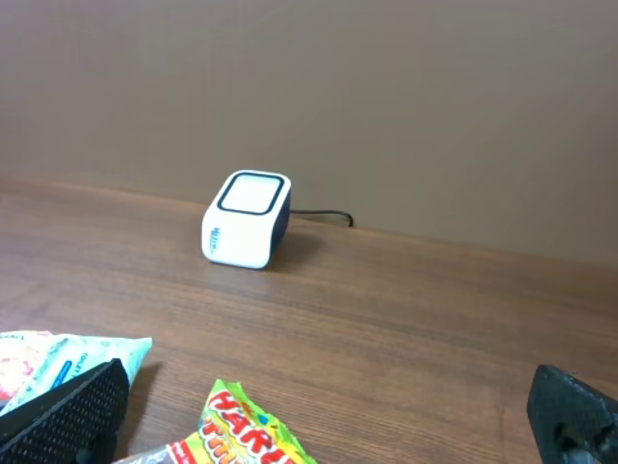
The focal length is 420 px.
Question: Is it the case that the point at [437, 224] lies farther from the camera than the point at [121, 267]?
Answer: yes

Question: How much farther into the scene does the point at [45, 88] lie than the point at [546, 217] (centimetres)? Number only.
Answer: 14.9

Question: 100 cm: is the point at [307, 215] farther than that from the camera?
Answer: no

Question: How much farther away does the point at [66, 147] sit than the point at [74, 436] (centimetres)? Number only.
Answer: 66.9

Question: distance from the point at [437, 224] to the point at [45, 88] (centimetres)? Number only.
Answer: 67.5

